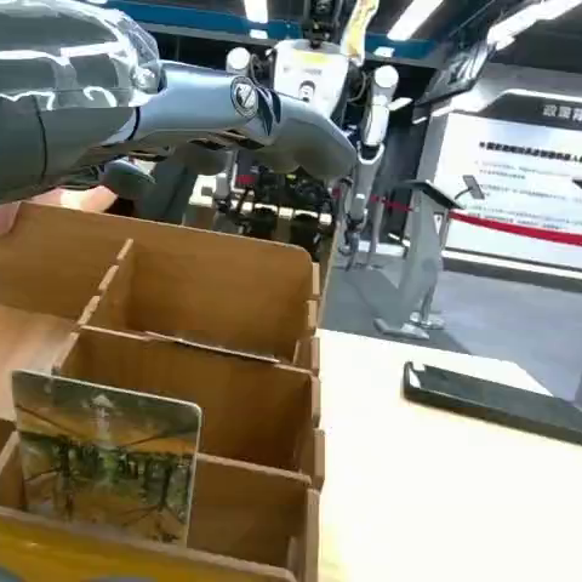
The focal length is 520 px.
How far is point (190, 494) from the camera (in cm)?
12.5
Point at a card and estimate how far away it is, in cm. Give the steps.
Position in the image: (108, 456)
Edges: (20, 442), (194, 476)
Span in the image = sqrt((194 - 20)**2 + (476 - 442)**2) = 177 px
True span ~ 4.3 cm
Distance from the camera = focal length * true span / span in the image = 520 * 4.3 / 177 = 12.6 cm
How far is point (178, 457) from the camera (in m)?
0.12
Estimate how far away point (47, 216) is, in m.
0.25
